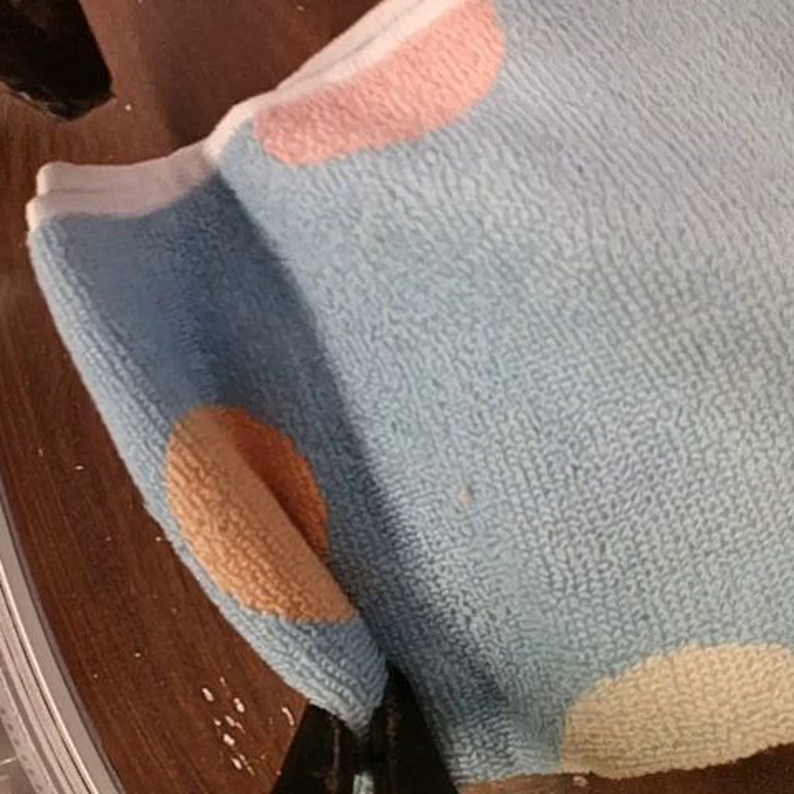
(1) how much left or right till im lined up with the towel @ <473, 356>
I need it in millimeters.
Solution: For the towel @ <473, 356>: 15 millimeters right.
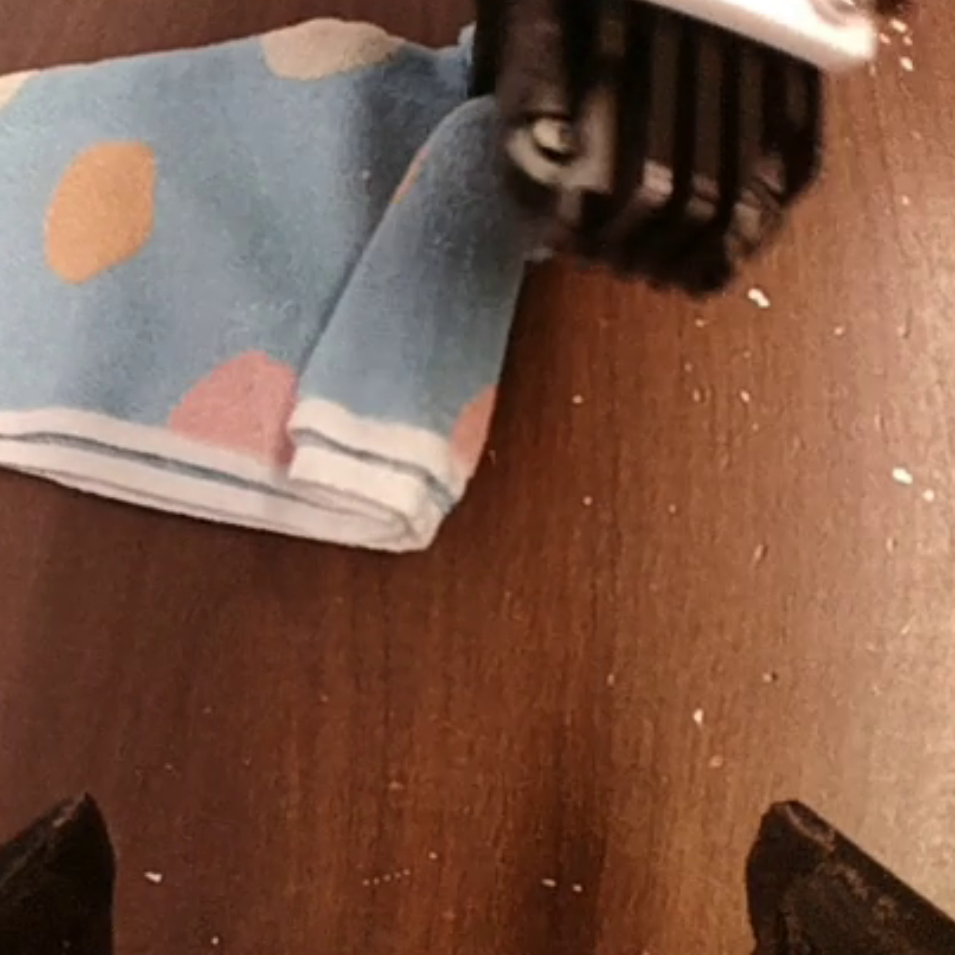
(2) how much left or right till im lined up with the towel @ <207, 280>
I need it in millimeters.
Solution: For the towel @ <207, 280>: 55 millimeters left.
